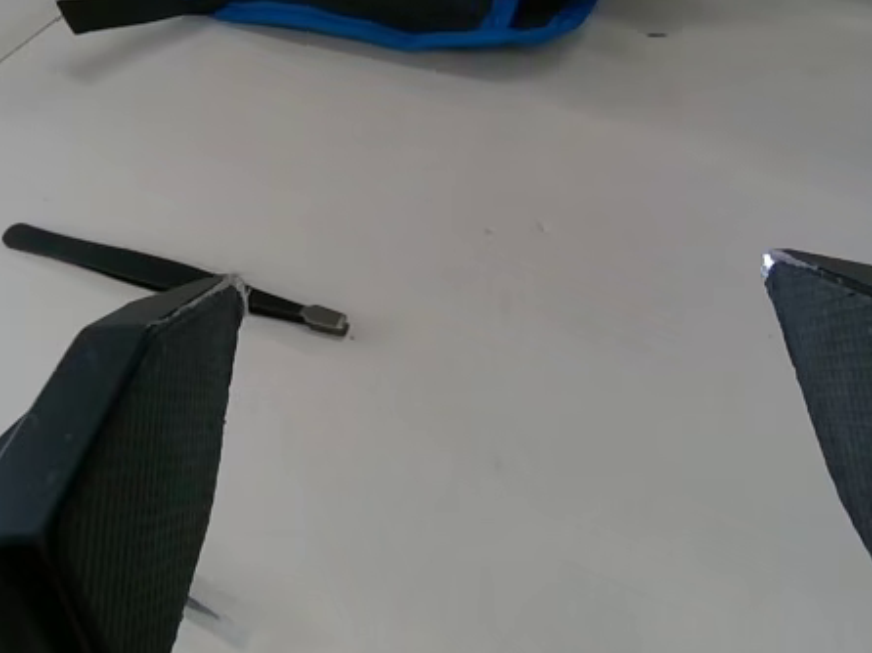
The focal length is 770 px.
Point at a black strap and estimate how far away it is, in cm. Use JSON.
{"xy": [133, 8], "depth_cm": 30.7}
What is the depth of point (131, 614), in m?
0.066
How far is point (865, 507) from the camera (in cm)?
8.0
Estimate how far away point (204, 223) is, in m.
0.255
